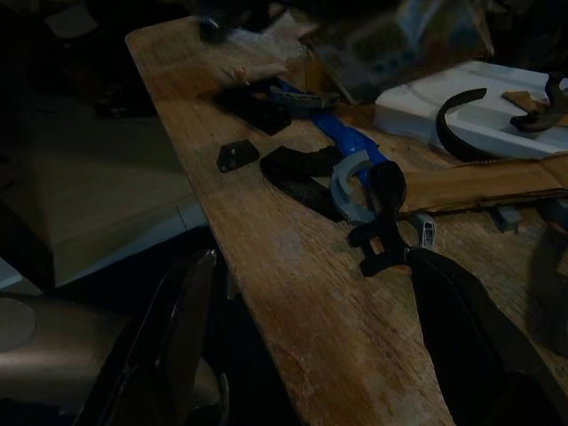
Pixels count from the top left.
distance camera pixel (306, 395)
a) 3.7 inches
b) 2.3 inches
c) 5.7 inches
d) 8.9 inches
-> c)
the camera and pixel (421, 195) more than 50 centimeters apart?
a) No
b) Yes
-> a)
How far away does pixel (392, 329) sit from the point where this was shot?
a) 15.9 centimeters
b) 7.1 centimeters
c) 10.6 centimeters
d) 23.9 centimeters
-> a)
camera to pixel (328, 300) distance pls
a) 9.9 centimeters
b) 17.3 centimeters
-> b)
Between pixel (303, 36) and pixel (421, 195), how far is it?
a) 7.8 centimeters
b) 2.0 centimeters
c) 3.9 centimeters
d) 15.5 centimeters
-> d)
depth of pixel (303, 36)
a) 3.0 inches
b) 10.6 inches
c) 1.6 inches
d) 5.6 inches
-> b)
